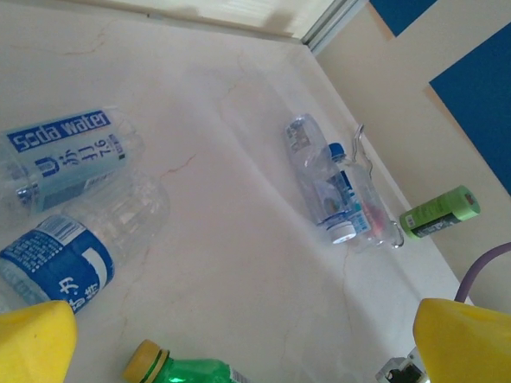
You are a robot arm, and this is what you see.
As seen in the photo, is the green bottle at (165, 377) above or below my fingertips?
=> In the photo, the green bottle at (165, 377) is below the fingertips.
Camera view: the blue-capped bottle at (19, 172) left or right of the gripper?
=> Easy: left.
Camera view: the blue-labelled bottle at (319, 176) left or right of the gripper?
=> Easy: right.
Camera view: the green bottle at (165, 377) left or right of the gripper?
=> Easy: left.
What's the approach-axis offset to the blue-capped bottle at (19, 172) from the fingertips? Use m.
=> I'd say 0.142 m.
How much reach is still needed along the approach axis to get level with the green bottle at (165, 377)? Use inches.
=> Close to 3.5 in.
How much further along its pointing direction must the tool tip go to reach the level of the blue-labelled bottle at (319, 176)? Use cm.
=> Around 36.0 cm to go.
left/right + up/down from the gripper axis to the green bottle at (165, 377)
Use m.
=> It's 0.053 m left and 0.149 m down in the gripper's frame.
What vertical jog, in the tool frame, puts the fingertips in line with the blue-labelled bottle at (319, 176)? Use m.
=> The gripper should go 0.112 m down.
